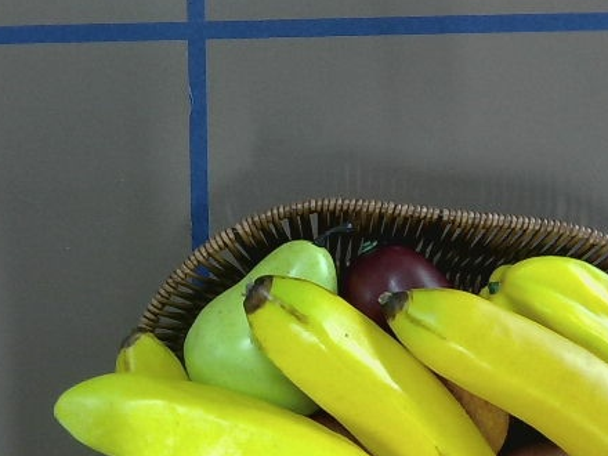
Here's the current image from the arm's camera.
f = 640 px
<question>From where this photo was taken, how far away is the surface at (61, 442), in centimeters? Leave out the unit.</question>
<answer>36.6</answer>
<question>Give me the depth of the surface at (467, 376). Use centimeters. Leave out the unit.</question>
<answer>27.5</answer>
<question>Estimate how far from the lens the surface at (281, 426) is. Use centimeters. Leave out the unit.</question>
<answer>26.5</answer>
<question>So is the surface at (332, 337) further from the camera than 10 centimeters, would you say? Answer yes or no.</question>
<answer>Yes.</answer>
